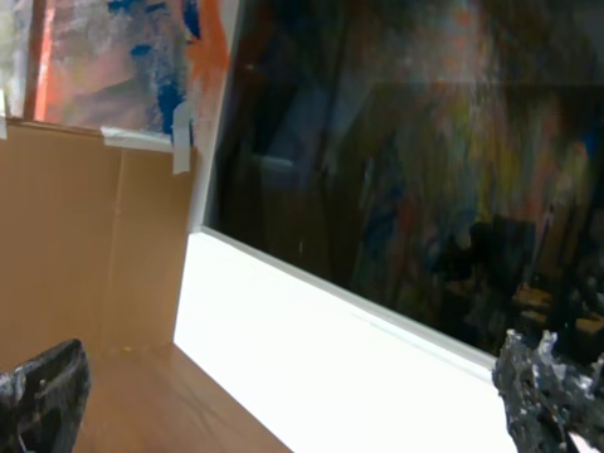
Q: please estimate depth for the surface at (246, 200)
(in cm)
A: The surface at (246, 200) sits about 114.9 cm away.
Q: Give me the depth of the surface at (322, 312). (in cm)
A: I'd say 85.6 cm.
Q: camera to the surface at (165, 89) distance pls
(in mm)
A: Looks like 1055 mm.
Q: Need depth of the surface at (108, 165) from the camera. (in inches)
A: It's 39.4 in away.
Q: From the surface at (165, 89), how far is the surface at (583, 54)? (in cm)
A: roughly 89.9 cm
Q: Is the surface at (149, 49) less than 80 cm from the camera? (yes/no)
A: no
